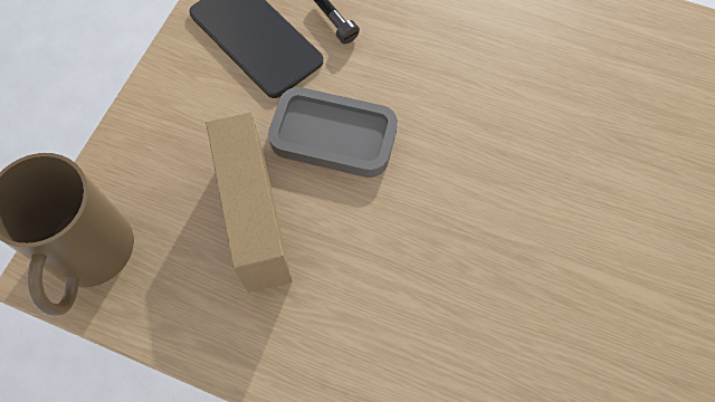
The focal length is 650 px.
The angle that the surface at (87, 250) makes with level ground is 90°.
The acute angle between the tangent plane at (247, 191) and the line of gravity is 90°.
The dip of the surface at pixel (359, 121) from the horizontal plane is 0°.
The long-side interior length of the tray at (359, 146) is 9.4 centimetres.
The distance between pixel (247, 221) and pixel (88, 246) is 12.0 centimetres.
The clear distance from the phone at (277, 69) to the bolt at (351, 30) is 2.2 centimetres.
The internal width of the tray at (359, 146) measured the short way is 5.0 centimetres.
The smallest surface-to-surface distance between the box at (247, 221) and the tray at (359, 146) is 0.8 centimetres.
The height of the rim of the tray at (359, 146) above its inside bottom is 0.8 centimetres.
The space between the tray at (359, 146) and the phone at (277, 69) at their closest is 0.7 centimetres.
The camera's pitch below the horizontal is 67°.
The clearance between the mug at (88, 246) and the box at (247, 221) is 8.7 centimetres.
